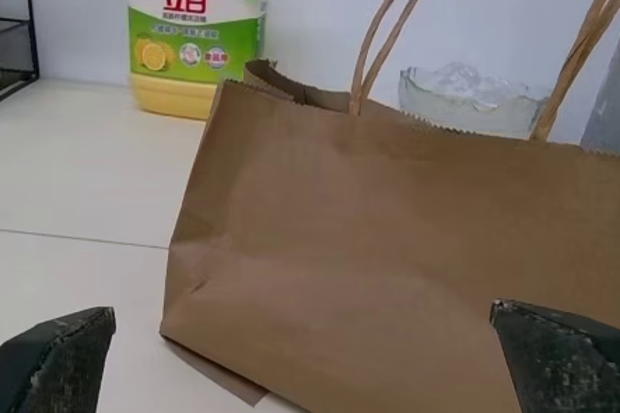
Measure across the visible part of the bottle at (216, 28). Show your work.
Actual span ≈ 14.1 cm
Edges: (130, 28), (263, 28)
Apparent span = 263 − 130 = 133 px
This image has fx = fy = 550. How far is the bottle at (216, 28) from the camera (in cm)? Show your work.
Distance from the camera = focal length × actual span ÷ apparent span = 550 × 14.1 ÷ 133 = 58.3 cm
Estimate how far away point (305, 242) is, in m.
0.228
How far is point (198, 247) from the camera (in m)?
0.255
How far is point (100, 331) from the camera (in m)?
0.096
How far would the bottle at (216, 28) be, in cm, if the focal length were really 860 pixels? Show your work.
Distance from the camera = focal length × actual span ÷ apparent span = 860 × 14.1 ÷ 133 = 91.2 cm
